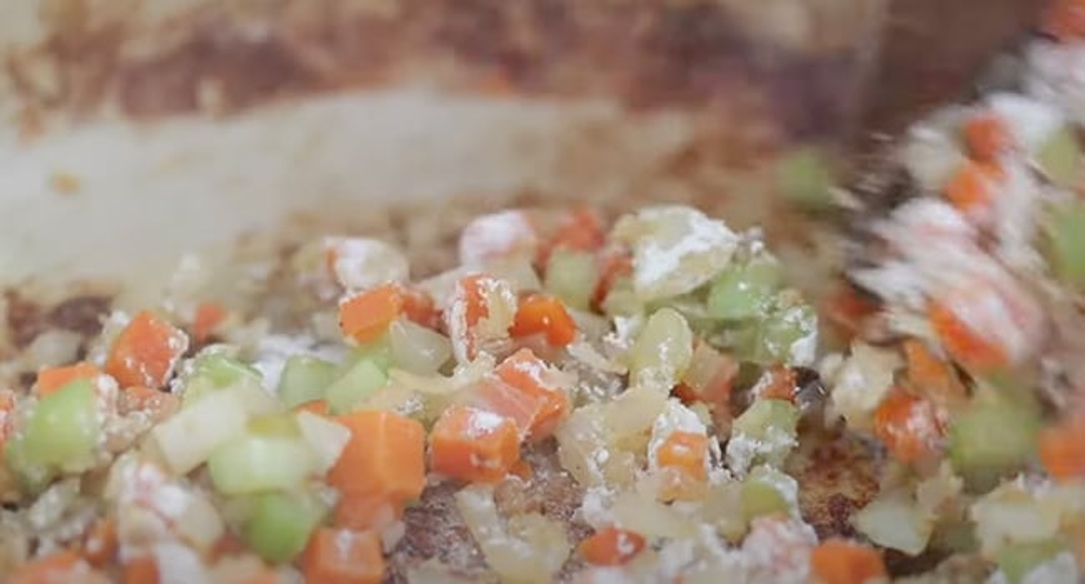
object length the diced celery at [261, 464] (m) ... 0.01
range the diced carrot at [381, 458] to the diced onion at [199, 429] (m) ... 0.02
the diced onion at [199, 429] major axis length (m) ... 0.01
